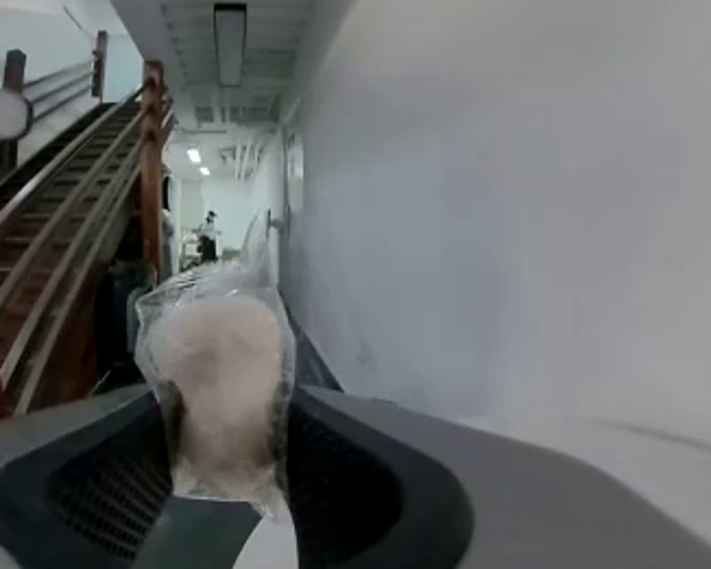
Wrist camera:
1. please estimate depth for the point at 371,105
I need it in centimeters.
136.9 centimeters.
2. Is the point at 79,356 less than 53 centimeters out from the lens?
no
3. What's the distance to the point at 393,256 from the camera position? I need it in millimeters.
Somewhere near 1318 millimeters.
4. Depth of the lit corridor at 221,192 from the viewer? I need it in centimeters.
About 397.3 centimeters.
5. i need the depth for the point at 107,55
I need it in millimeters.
It's about 3369 millimeters away.
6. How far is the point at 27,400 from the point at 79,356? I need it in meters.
Just about 0.532 meters.
